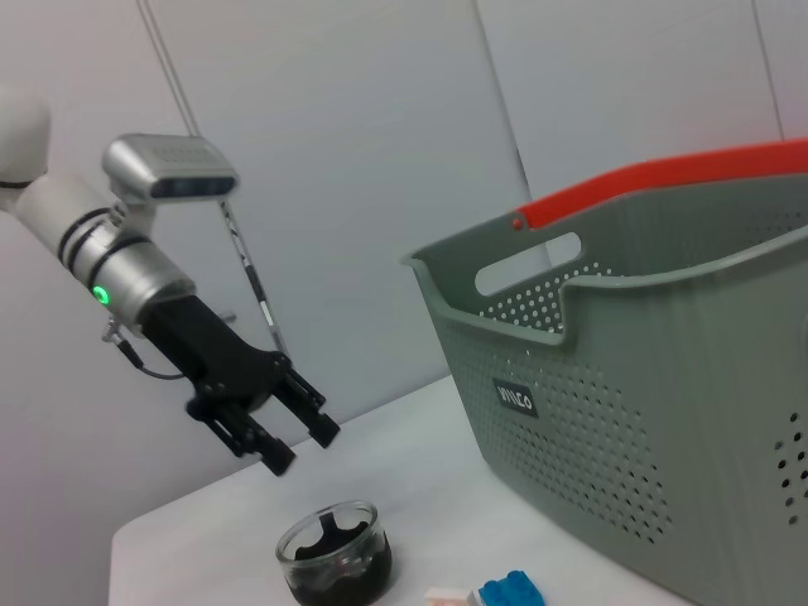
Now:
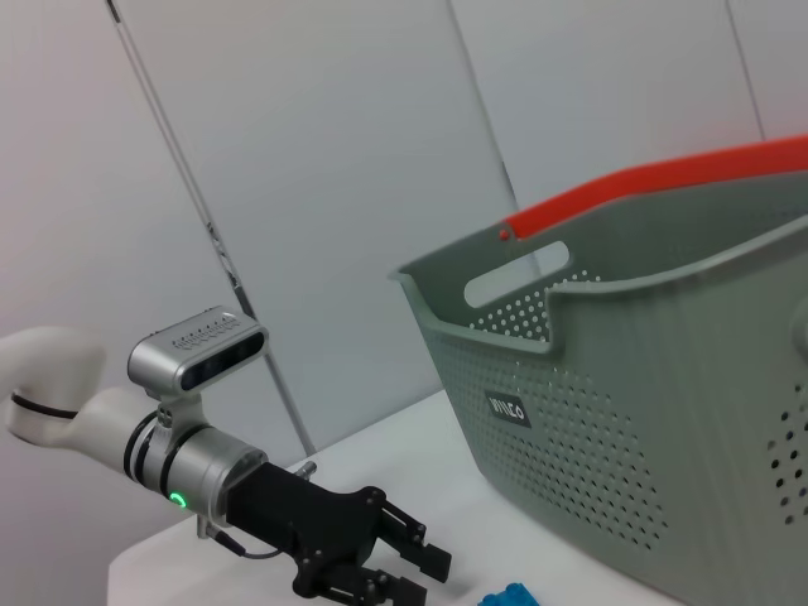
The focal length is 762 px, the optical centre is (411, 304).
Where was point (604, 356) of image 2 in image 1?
[616, 351]
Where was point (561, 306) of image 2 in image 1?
[574, 298]
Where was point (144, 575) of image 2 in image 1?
[147, 547]
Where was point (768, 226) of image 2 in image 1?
[783, 226]
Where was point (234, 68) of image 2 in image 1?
[252, 46]
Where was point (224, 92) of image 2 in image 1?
[241, 70]
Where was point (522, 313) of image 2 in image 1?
[531, 303]
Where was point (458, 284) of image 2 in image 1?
[470, 272]
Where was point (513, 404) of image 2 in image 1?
[521, 394]
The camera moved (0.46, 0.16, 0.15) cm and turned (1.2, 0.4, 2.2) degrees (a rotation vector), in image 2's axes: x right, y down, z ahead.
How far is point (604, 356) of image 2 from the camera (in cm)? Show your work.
Match in image 1: (616, 351)
Lens distortion: small
With the camera's turn undone = (616, 351) rotated by (-1.2, -0.4, -2.2) degrees = (613, 359)
Shift in x = 613 - 604 = 9 px, too small to triangulate
Depth ≈ 37.5 cm
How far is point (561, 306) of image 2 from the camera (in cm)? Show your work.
Match in image 1: (574, 298)
Lens distortion: small
With the camera's turn undone = (574, 298) rotated by (-1.2, -0.4, -2.2) degrees = (568, 308)
Shift in x = 568 - 561 = 7 px, too small to triangulate
Depth ≈ 38.1 cm
